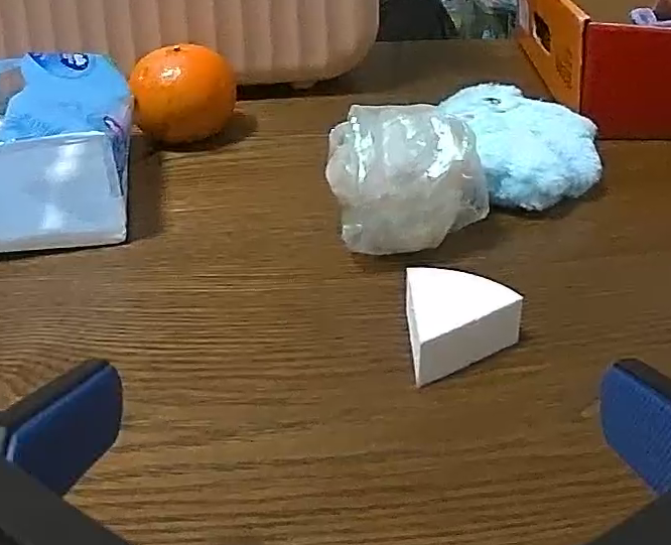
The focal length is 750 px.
- greater camera distance (the blue tissue pack at (16, 163), the white wedge sponge at (459, 324)): the blue tissue pack
- estimated depth of the spot at pixel (35, 74): 34.9cm
- the spot at pixel (435, 354) camera distance: 24.0cm
